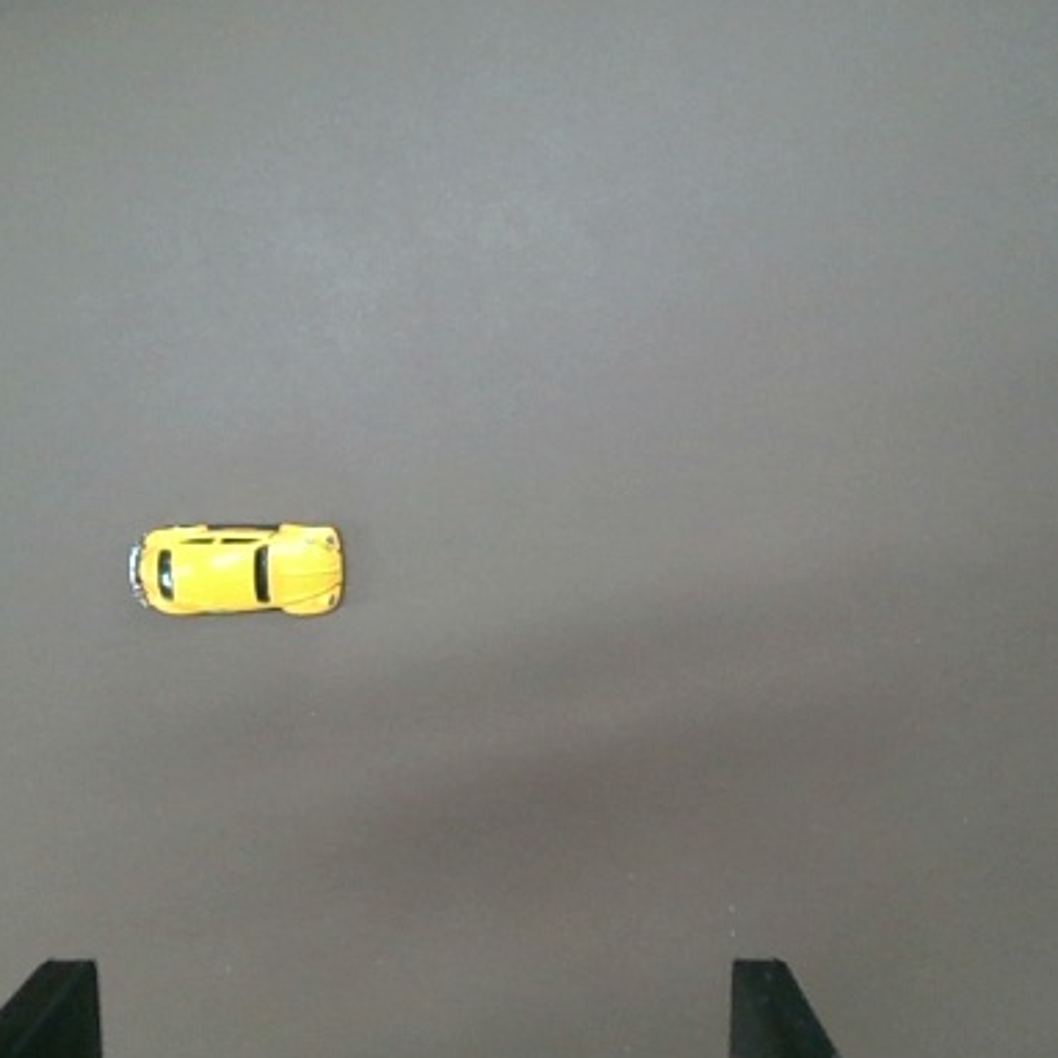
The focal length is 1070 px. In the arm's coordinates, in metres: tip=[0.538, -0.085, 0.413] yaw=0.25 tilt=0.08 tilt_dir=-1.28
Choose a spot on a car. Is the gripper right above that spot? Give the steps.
Car: pixel (238, 570)
Where the gripper would land: (464, 553)
Offset right in the image ≈ -0.115 m
Offset up in the image ≈ -0.001 m
Image right, in the arm's axes = (cos(yaw), sin(yaw)) = (cos(0.25), sin(0.25)) = (0.969, 0.247)
Image up, in the arm's axes = (-sin(yaw), cos(yaw)) = (-0.247, 0.969)
Move = offset right × image right + offset up × image up = -0.115 × (0.969, 0.247) + (-0.001) × (-0.247, 0.969) = (-0.111, -0.029) m
New position = tip + move = (0.538, -0.085) + (-0.111, -0.029) = (0.427, -0.114) m
Distance to move = √((-0.111)² + (-0.029)²) = 0.115 m
Lined up (within 0.02 m)? 0.115 ≥ 0.02, so no
